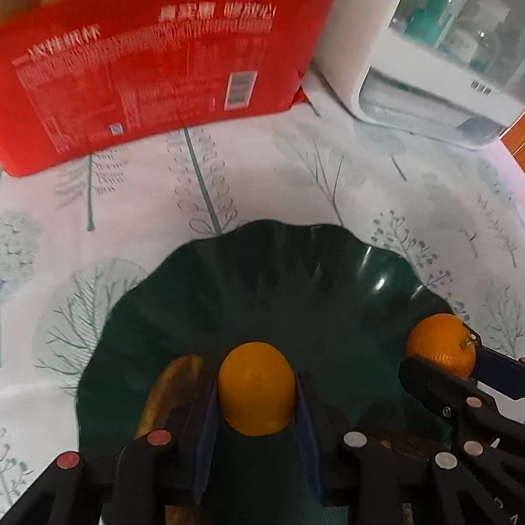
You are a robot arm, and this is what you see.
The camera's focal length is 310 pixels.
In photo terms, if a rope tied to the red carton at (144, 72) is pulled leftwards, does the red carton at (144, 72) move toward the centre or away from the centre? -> Away from the centre.
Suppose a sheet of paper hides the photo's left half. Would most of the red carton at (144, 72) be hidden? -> Yes.
